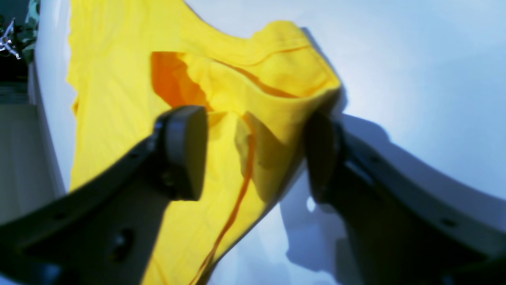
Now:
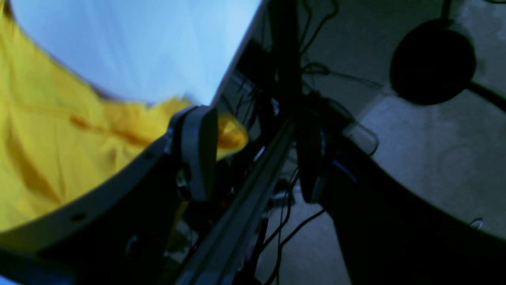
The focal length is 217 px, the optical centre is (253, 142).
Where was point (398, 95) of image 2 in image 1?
out of view
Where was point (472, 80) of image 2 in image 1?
out of view
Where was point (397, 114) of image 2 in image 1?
out of view
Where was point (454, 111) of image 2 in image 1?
out of view
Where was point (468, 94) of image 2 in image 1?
out of view
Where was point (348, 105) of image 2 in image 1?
out of view
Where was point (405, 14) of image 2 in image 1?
out of view
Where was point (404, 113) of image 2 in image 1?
out of view
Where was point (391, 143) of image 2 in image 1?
out of view
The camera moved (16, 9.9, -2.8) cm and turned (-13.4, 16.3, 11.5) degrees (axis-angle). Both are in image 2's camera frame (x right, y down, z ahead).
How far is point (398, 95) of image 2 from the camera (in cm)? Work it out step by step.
Same point in image 1: out of view, so can't triangulate
Estimated depth: about 61.0 cm
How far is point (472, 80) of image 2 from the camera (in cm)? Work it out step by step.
Same point in image 1: out of view, so can't triangulate
Estimated depth: about 54.6 cm
